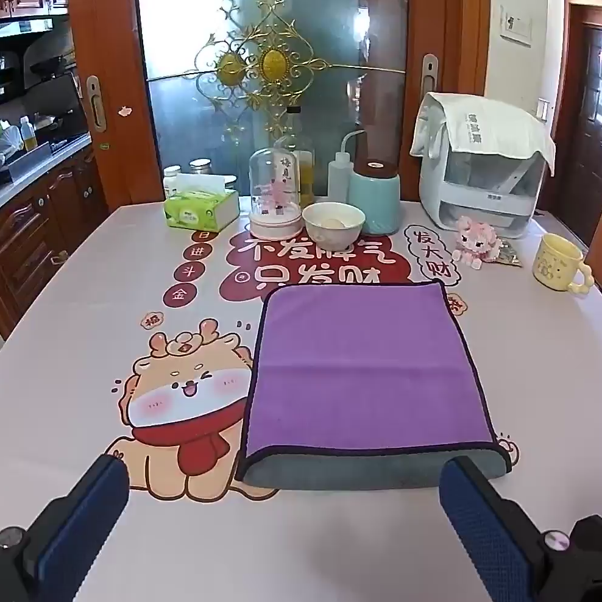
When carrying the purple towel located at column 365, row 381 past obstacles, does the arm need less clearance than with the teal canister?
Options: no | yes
no
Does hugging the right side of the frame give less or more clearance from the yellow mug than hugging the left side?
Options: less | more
less
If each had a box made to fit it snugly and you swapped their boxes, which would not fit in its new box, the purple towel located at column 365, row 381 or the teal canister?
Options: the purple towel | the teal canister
the purple towel
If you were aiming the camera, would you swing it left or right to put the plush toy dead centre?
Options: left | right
right
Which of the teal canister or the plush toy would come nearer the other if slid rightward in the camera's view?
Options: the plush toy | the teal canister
the teal canister
